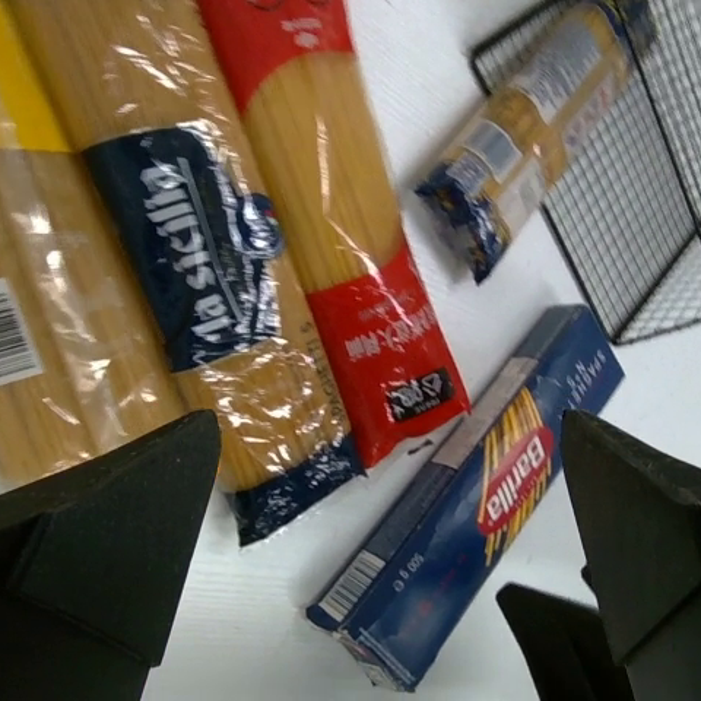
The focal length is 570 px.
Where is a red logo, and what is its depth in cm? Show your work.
Location: (513, 482)
Edge pixels: (482, 531), (547, 429)
Apparent size = sqrt((547 - 482)^2 + (531 - 429)^2) = 121 px
Physical size: about 8.0 cm
Distance = focal length * physical size / apparent size = 570 * 8.0 / 121 = 37.7 cm
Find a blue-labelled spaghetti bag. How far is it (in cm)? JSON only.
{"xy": [519, 145], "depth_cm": 36.3}
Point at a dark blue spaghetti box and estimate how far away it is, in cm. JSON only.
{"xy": [402, 592], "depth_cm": 31.1}
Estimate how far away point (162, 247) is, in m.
0.243
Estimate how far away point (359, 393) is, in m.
0.310
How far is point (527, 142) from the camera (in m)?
0.368
